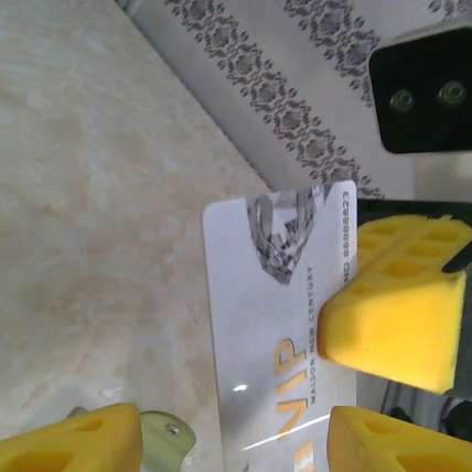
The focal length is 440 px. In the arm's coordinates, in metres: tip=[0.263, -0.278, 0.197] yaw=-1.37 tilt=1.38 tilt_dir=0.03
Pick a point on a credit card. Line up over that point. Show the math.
Credit card: at (270, 320)
Where the gripper would land: (228, 430)
Error right in the picture ≈ -0.001 m
Error up in the picture ≈ 0.021 m
Picture right, in the arm's axes = (cos(yaw), sin(yaw)) = (cos(-1.37), sin(-1.37)) = (0.199, -0.980)
Picture up, in the arm's axes = (-sin(yaw), cos(yaw)) = (0.980, 0.199)
Move = error right × picture right + error up × picture up = -0.001 × (0.199, -0.980) + 0.021 × (0.980, 0.199) = (0.020, 0.005) m
Target = tip + move = (0.263, -0.278) + (0.020, 0.005) = (0.283, -0.273) m
Length of the move = √(0.020² + 0.005²) = 0.021 m
Lined up before moving (within 0.02 m)? 0.021 ≥ 0.02, so no
